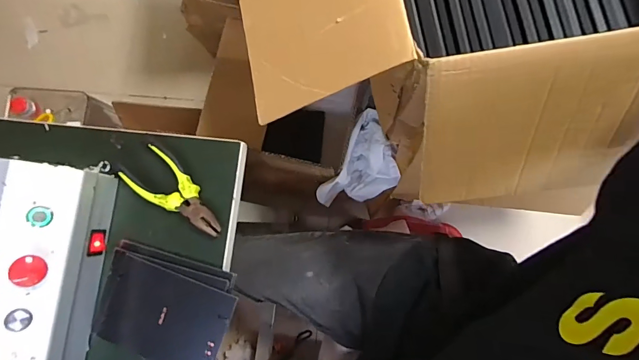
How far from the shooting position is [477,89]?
0.325 metres

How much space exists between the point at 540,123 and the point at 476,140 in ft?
0.197

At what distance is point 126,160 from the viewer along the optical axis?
0.460 m

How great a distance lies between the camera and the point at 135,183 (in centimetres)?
43.4

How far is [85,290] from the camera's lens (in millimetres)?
419

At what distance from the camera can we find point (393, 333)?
1.561 ft

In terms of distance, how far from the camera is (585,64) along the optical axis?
31.0cm

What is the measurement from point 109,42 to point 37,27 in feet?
1.086

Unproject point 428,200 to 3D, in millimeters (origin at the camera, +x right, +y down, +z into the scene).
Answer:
(130, 25, 431)

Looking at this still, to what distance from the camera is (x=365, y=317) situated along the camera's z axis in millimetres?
532

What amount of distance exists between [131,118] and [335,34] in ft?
3.941

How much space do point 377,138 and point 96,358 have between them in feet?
1.711

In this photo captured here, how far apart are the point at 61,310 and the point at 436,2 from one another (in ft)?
1.671

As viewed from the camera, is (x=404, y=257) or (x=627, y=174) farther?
(x=404, y=257)

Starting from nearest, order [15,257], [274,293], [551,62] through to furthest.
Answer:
[551,62] → [15,257] → [274,293]

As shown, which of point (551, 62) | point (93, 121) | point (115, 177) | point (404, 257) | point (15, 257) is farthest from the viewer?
point (93, 121)

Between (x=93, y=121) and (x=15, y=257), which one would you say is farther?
(x=93, y=121)

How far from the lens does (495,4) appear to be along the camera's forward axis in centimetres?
37.9

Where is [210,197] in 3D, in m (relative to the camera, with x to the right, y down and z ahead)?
(-0.135, 0.021, 0.447)

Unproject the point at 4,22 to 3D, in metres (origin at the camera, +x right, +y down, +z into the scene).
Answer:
(-1.267, -0.630, 1.446)

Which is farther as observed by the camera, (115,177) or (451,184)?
(115,177)

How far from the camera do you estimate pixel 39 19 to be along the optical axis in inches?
56.16

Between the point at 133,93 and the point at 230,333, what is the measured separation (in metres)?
0.947
